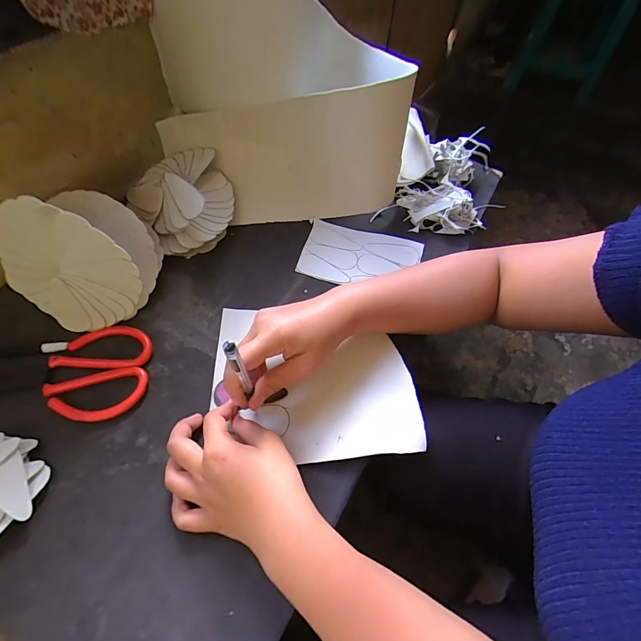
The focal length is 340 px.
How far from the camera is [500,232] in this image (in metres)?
1.109

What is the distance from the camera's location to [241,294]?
1.356ft

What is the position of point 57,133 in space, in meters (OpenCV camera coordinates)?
(-0.292, -0.208, 0.383)

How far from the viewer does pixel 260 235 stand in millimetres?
464

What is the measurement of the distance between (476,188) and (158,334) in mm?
500

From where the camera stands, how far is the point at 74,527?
0.911 ft

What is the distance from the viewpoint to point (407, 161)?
1.687 feet

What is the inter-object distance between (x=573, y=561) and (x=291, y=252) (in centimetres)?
39.3

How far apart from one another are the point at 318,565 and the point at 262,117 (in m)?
0.460

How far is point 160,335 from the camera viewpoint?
38.0cm

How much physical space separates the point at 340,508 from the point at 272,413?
10.3 centimetres

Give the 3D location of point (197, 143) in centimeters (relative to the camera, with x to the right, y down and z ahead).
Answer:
(-16.6, -24.0, 46.6)

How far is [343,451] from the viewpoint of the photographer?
31.1cm

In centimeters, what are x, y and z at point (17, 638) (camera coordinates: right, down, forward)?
(-21.3, 22.3, 24.2)

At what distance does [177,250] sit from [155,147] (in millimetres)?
188

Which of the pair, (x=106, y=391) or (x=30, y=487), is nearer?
(x=30, y=487)

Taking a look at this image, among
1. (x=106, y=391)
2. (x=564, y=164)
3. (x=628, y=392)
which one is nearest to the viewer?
(x=628, y=392)

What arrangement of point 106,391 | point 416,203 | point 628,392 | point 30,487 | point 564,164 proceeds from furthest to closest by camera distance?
1. point 564,164
2. point 416,203
3. point 106,391
4. point 30,487
5. point 628,392

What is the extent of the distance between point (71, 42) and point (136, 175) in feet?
0.496

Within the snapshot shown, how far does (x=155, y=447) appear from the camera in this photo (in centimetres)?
31.7

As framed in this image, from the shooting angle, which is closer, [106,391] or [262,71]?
[106,391]

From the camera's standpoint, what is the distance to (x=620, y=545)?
0.208m

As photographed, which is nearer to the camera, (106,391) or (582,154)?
(106,391)
